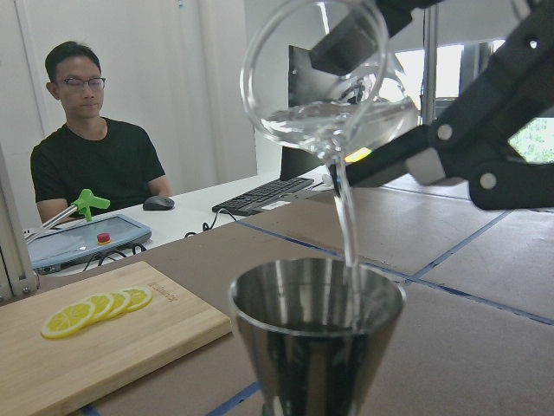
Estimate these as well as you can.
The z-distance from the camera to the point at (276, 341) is 94 mm.
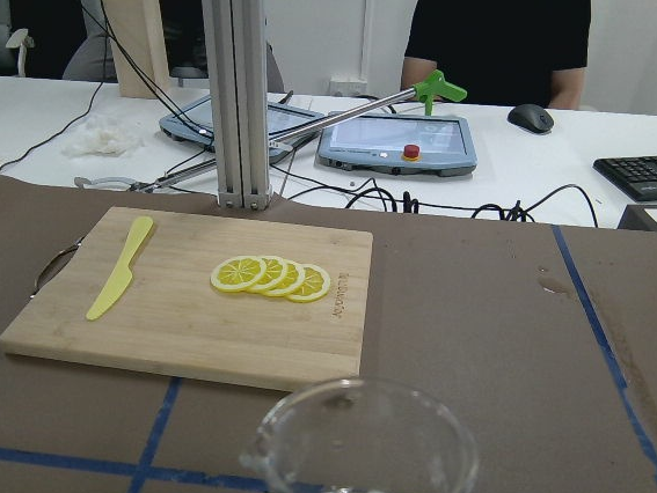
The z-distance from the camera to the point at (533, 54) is 1462 mm.
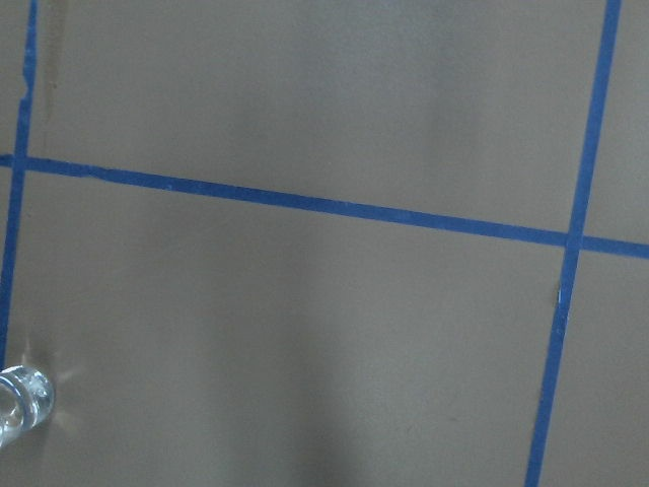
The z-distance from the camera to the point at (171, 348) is 346 mm.
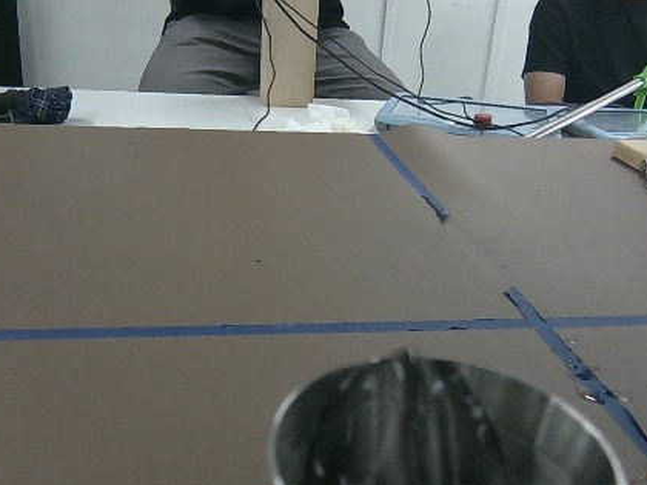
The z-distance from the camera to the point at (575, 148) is 744 mm.
